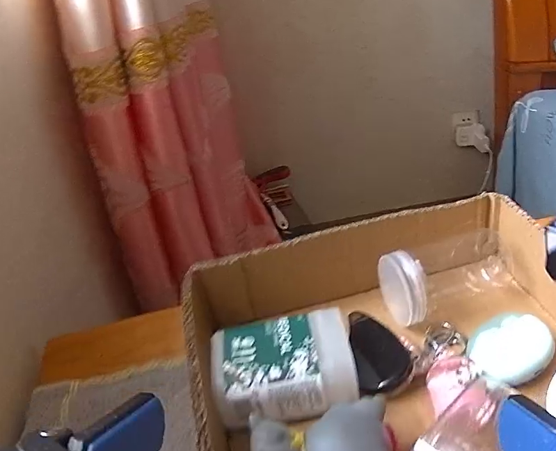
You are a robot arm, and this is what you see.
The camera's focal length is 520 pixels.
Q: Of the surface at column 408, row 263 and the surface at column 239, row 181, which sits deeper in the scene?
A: the surface at column 239, row 181
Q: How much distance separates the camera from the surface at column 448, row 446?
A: roughly 7.7in
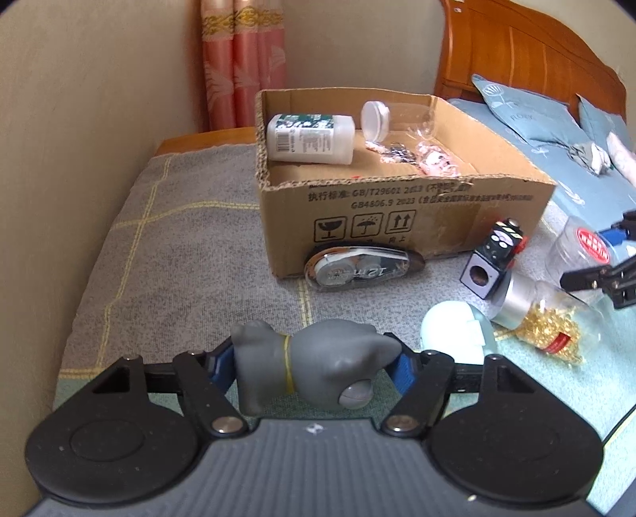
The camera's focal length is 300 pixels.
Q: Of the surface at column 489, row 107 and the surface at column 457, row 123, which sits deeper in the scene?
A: the surface at column 489, row 107
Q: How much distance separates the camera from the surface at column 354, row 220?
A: roughly 7.1in
